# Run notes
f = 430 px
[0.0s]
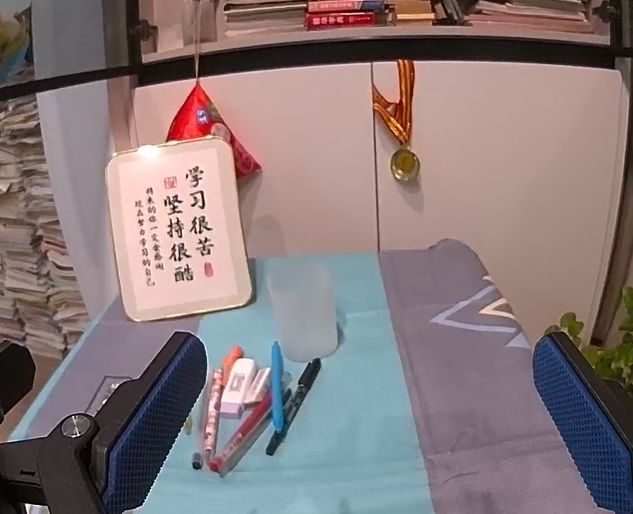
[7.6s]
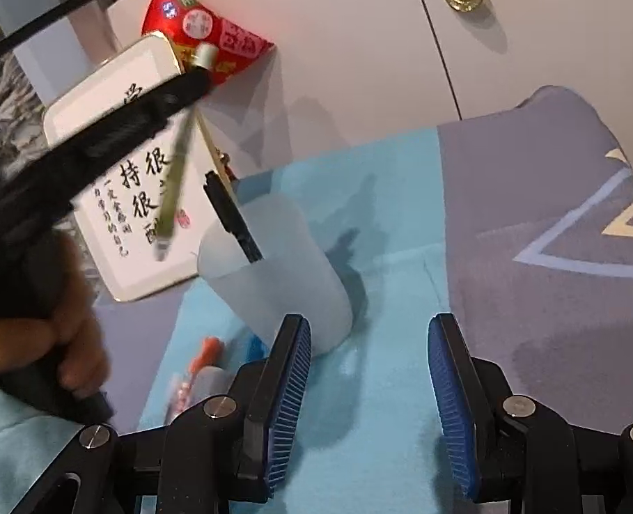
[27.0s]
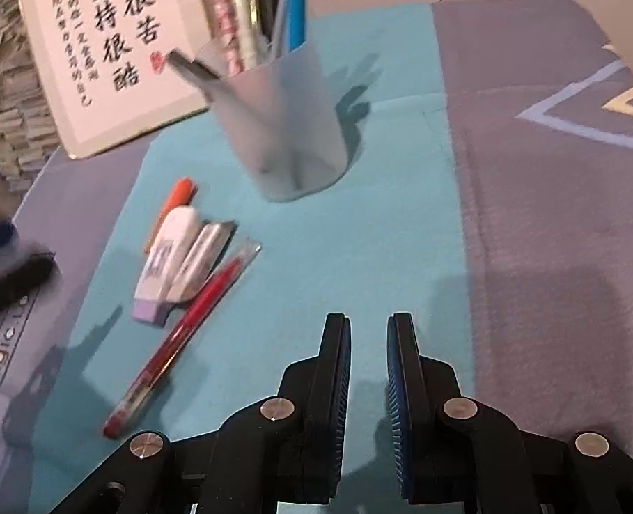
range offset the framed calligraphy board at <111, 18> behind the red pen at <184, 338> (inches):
4
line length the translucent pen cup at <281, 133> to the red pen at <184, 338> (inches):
5
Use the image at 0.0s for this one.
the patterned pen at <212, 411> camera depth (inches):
16
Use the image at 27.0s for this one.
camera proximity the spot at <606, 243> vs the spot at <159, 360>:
spot at <606, 243>
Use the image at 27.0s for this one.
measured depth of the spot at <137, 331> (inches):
10
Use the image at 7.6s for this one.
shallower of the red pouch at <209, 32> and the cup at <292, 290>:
cup
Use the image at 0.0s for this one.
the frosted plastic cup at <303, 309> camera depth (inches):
18
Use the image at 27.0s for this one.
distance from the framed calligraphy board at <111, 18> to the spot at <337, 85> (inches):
9
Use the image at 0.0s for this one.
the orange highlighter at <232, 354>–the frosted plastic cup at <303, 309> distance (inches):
4
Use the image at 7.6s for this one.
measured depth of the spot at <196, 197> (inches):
16
